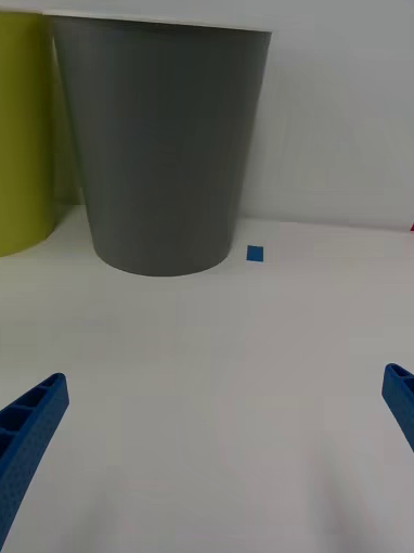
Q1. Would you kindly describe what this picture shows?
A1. A gray bin and a partly visible yellow-green bin stand on a white surface against a pale wall, with a small blue square nearby and two blue gripper fingers at the lower edges.

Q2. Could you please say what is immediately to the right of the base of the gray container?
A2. A small blue square

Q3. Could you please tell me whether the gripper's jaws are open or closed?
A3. Open

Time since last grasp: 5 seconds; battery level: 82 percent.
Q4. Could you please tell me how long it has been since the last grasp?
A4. It has been 5 seconds since the last grasp.

Q5. What depth would a depth sensor at the camera report for the light green bin @ x=9, y=132, in cm?
A5. The light green bin @ x=9, y=132 sits about 39.5 centimetres away.

Q6. i need the depth for the gray bin @ x=164, y=154
(in cm)
A6. About 36.4 centimetres from the camera.

Q7. How far from the light green bin @ x=9, y=132 is the gray bin @ x=164, y=154, in cm?
A7. It comes to 15.2 centimetres.

